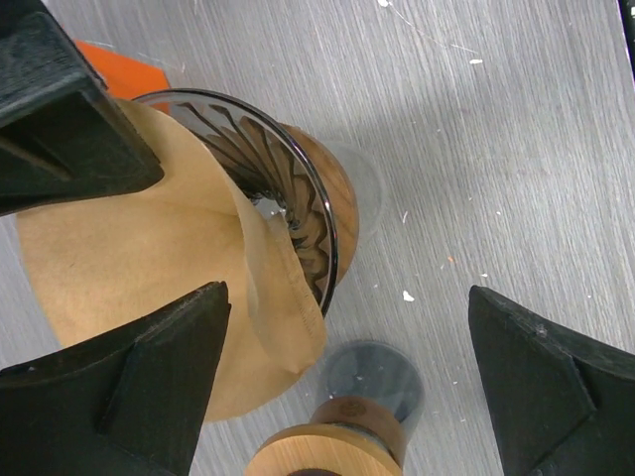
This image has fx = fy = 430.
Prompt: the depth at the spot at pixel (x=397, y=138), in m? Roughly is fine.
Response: 0.33 m

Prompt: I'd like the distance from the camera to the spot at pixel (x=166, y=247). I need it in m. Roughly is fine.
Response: 0.17 m

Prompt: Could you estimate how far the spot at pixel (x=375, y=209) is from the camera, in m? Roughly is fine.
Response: 0.34 m

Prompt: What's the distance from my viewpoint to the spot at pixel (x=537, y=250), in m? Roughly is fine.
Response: 0.31 m

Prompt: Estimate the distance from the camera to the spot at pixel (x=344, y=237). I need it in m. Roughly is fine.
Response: 0.20 m

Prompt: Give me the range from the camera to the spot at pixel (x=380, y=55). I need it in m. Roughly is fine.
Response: 0.32 m

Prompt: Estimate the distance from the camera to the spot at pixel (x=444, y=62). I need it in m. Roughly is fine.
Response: 0.31 m

